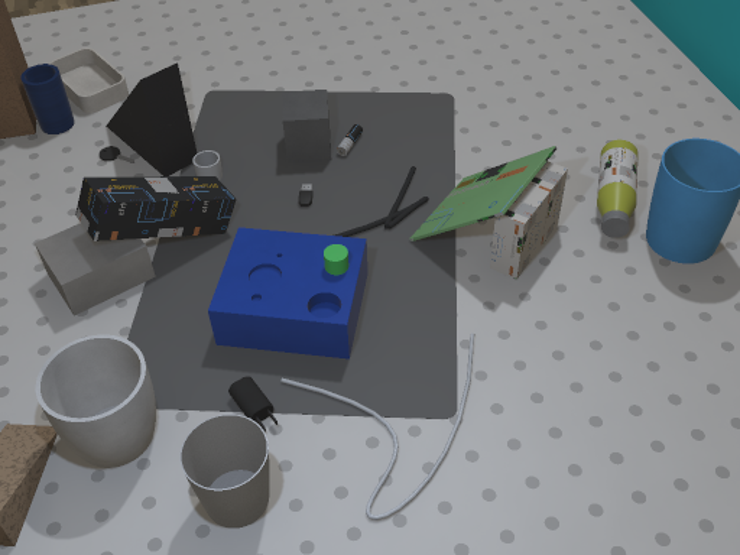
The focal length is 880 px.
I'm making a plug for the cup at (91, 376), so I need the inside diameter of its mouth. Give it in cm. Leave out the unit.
8.6

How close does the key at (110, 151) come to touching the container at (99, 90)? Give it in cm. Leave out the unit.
8.5

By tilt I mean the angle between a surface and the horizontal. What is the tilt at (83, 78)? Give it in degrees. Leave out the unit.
0

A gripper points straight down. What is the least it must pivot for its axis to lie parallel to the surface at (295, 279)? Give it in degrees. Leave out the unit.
90

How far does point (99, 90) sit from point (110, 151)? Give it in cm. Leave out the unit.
14.1

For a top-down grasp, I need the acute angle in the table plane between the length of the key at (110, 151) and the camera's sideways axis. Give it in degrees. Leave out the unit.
9

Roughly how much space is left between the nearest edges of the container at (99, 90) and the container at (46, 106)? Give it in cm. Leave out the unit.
1.6

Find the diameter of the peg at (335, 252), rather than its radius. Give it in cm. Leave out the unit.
2.5

